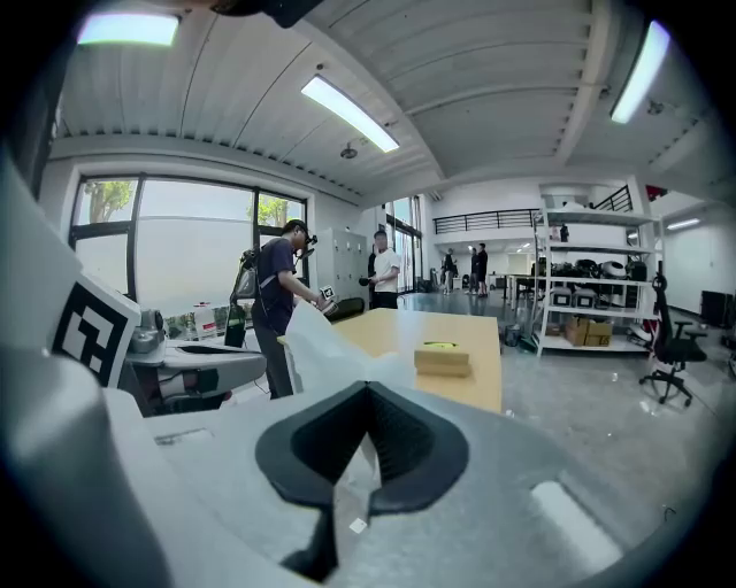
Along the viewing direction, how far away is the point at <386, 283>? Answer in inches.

92.9 inches

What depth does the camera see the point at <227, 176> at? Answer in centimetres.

158.2 centimetres

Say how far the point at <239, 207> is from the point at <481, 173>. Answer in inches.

140.8 inches

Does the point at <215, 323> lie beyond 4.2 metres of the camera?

no

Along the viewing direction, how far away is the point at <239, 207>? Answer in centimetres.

194.7 centimetres

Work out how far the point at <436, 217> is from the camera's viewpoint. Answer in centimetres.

504.0 centimetres

